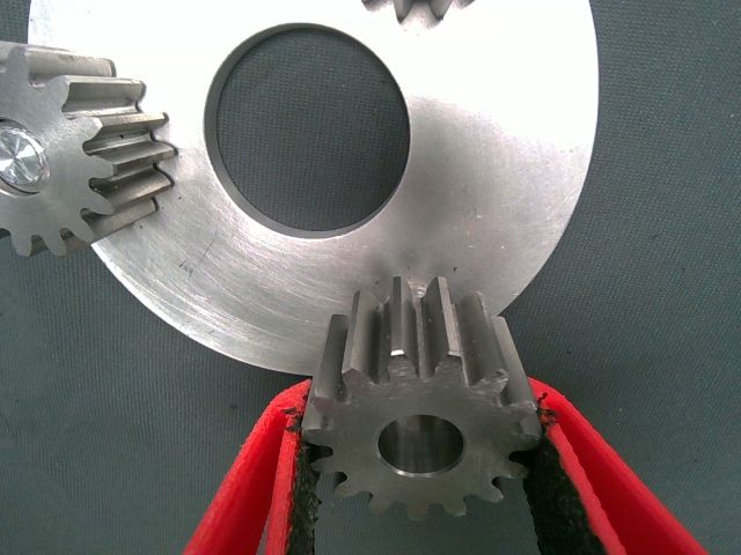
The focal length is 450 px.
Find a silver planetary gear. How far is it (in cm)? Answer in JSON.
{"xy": [420, 405], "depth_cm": 7.4}
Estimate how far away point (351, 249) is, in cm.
12.1
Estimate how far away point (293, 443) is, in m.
0.074
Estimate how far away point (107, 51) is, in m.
0.104
